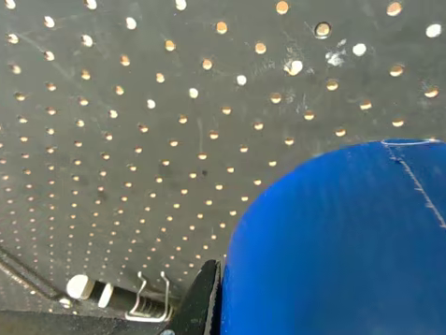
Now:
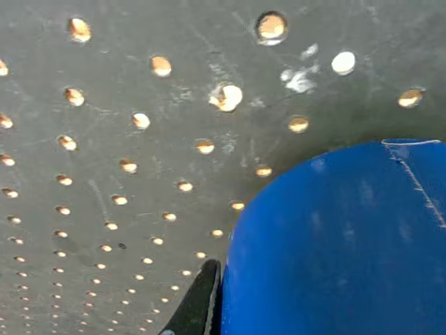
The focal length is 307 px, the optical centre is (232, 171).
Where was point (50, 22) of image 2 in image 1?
[207, 23]
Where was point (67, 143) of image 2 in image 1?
[193, 94]
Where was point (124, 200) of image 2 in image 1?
[216, 135]
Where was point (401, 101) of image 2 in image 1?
[391, 73]
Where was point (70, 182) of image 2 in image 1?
[185, 121]
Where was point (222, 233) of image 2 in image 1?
[275, 164]
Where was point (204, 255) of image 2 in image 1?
[259, 183]
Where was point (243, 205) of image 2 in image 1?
[292, 142]
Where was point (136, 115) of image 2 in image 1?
[239, 76]
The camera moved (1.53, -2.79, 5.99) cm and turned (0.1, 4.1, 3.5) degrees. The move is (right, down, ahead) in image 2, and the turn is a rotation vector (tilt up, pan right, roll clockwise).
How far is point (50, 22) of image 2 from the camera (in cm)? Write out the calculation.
Match in image 1: (207, 23)
Lens distortion: small
Corrected for the turn = (207, 23) rotated by (-0.1, -4.1, -3.5) degrees = (176, 25)
Shift in x = 176 - 50 = 126 px
Pixels from centre = 176 - 232 = -56 px
Depth = (focal length · move right - pixels from centre · move ahead) / shift = (307 · 1.53 - (-56) · 5.99) / 126 = (469.71 - (-335.44)) / 126 = 805.15 / 126 = 6.4 cm
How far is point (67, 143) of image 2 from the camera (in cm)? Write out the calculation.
Match in image 1: (193, 94)
Lens distortion: small
Corrected for the turn = (193, 94) rotated by (-0.1, -4.1, -3.5) degrees = (166, 97)
Shift in x = 166 - 67 = 99 px
Pixels from centre = 166 - 232 = -66 px
Depth = (focal length · move right - pixels from centre · move ahead) / shift = (307 · 1.53 - (-66) · 5.99) / 99 = (469.71 - (-395.34)) / 99 = 865.05 / 99 = 8.7 cm
